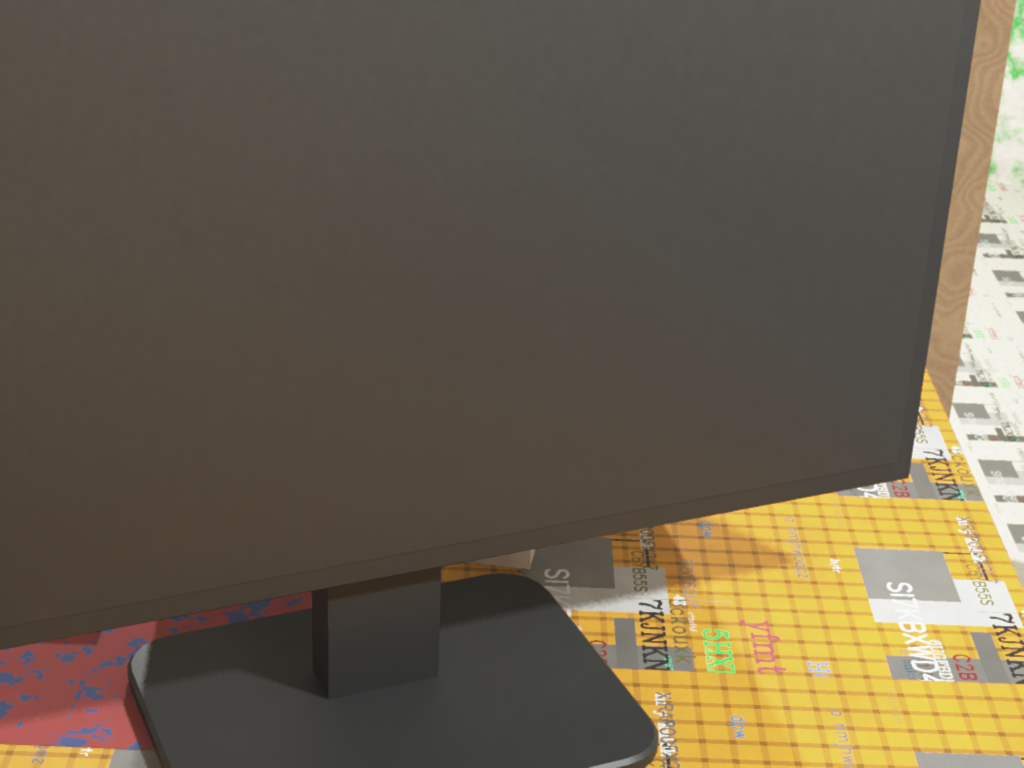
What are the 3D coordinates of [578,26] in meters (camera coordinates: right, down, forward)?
(0.027, -0.147, 0.754)

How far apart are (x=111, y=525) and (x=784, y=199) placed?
0.330 metres

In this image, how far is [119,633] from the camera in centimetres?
92.2

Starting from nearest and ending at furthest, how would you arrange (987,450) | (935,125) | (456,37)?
(456,37) < (935,125) < (987,450)

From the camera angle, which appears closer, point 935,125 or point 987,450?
point 935,125

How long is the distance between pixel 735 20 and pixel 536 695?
32.6cm

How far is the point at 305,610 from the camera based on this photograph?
0.929m

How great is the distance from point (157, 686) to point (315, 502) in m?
0.138

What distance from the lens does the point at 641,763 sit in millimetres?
834

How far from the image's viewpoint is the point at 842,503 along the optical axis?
1070 millimetres

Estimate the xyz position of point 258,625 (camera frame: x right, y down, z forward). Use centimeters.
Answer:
(-12.6, 12.0, 91.5)

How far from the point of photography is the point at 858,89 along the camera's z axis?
2.699 ft

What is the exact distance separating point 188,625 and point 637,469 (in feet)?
0.808

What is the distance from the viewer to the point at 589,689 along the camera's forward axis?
0.877 meters

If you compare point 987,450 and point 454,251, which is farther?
point 987,450

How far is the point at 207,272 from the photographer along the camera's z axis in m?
0.735

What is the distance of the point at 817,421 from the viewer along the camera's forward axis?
35.26 inches

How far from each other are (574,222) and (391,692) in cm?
24.3

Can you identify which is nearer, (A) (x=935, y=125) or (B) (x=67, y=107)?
(B) (x=67, y=107)

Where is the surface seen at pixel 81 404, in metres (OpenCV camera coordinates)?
(-0.173, 0.008, 0.737)

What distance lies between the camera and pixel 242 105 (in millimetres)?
711

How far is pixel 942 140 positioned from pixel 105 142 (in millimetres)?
388

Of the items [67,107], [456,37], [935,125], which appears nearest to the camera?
[67,107]
